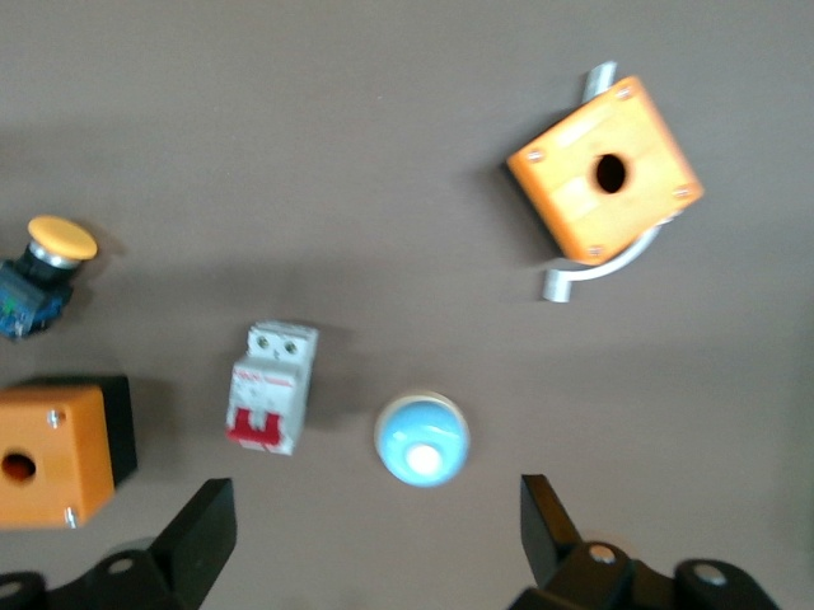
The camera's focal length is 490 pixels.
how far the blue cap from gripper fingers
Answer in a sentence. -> Distance is 6.4 in.
